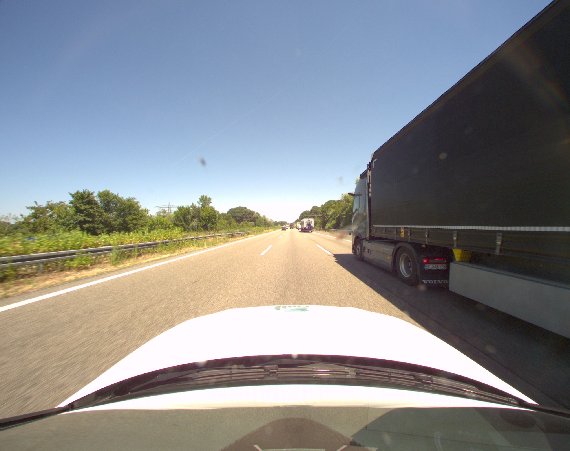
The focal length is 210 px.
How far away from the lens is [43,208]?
3125 centimetres

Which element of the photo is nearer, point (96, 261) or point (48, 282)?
point (48, 282)

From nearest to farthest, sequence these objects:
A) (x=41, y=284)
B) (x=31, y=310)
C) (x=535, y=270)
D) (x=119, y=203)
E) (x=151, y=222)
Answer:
(x=535, y=270) < (x=31, y=310) < (x=41, y=284) < (x=119, y=203) < (x=151, y=222)

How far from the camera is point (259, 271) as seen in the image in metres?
7.34

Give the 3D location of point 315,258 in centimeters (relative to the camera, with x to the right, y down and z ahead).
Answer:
(125, 159, 993)

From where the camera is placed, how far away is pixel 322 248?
14.7 meters

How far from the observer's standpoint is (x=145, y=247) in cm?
1176

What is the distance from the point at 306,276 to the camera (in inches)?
258

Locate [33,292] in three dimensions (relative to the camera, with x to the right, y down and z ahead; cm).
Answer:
(-628, 165, 525)

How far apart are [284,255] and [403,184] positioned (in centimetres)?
723

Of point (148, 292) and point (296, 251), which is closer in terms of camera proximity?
point (148, 292)

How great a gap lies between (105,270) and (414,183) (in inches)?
417

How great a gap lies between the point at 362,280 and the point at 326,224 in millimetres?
70879

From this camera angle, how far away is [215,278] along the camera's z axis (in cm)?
643

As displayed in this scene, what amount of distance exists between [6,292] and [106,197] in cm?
3859

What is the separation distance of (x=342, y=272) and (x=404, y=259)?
2029 mm

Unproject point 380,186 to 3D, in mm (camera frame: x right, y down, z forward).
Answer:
(3087, -1273, 7223)

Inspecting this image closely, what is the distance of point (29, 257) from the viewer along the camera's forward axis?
658 cm

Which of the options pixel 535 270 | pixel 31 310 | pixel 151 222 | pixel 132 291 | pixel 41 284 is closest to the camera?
pixel 535 270

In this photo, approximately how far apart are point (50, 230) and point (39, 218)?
3681 millimetres

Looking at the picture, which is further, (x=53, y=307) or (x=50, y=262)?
(x=50, y=262)

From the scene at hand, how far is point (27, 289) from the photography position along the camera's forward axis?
215 inches

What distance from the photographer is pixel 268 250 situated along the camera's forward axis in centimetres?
1387
